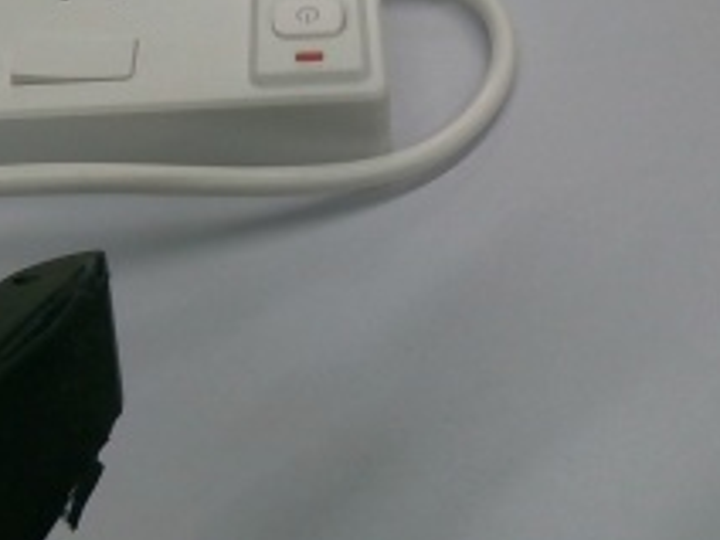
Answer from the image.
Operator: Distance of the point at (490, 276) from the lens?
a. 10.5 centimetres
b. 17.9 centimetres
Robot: b
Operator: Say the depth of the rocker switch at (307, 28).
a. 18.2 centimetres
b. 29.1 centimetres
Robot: a
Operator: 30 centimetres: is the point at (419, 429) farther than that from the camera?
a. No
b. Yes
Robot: a
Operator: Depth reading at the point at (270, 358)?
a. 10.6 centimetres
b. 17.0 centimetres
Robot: b
